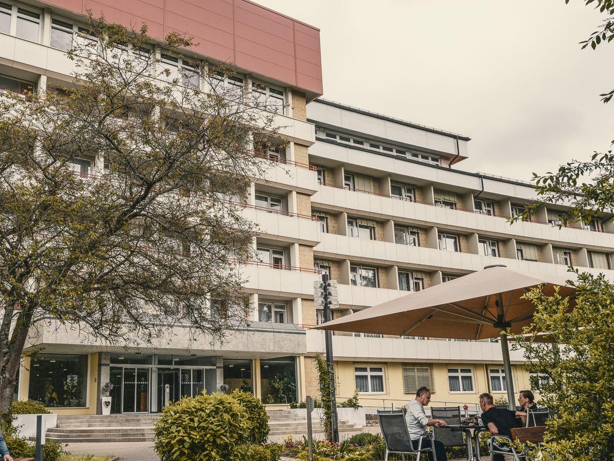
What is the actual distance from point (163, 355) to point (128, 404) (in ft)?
8.36

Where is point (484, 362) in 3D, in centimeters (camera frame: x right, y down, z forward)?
(1027, 767, 3722)

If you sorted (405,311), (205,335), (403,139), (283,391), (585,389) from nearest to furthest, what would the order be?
(585,389), (405,311), (205,335), (283,391), (403,139)

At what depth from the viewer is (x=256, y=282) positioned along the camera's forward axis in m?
29.2

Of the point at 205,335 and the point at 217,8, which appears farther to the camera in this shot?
the point at 217,8

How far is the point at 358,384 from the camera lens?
107ft

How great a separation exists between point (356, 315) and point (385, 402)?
74.1ft

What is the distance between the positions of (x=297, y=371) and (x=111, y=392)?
8.96 metres

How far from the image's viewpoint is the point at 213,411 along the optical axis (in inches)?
323

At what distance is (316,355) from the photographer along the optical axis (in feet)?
96.9

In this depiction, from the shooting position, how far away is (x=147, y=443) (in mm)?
19640

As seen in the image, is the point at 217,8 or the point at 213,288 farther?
the point at 217,8

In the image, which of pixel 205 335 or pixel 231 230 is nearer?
pixel 231 230

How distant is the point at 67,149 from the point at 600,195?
395 inches

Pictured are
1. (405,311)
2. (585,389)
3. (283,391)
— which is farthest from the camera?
(283,391)

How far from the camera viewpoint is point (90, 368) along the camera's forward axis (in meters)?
25.7

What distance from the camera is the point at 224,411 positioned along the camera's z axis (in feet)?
27.1

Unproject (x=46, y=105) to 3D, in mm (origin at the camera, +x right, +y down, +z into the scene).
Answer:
(-5772, -2773, 13445)

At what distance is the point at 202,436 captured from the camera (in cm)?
786

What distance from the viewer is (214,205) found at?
14.1 metres

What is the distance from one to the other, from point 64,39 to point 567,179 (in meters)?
23.7

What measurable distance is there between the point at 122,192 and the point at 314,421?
52.5ft

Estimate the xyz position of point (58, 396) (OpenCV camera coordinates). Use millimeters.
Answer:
(-10124, 6762, 24632)
